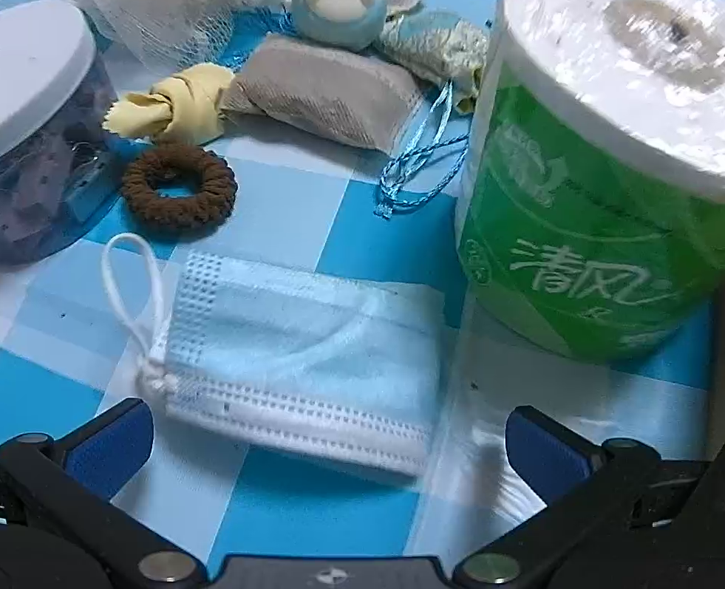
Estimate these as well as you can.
> Would you say the blue face mask located at (305, 358) sits under 320 mm away from the camera? (Y/N)
Y.
> Check whether the camera can see a toilet roll. (Y/N)
Y.
> At what distance from the camera does the point at (594, 258) appear?
Roughly 135 mm.
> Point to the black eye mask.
Black eye mask not visible.
